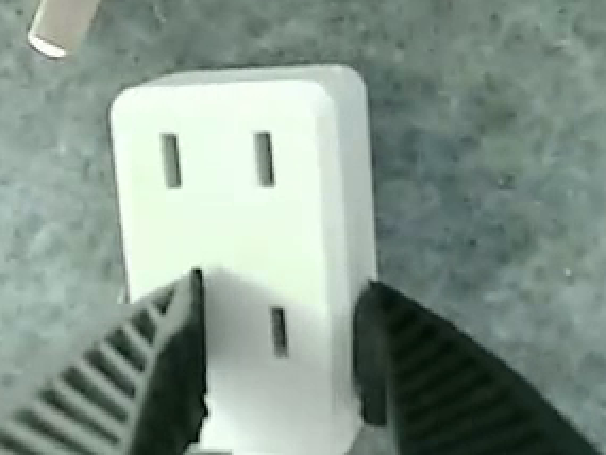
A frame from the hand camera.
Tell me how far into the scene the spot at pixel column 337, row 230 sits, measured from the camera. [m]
Roughly 0.108 meters.
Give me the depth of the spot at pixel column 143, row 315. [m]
Maybe 0.107 meters.
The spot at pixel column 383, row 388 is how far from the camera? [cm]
The depth is 10.2 centimeters.
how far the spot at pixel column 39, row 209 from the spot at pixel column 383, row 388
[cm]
About 4.9 centimeters.
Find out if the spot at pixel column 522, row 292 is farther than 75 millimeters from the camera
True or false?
True.
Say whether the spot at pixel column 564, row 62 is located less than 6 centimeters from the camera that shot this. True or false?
False.
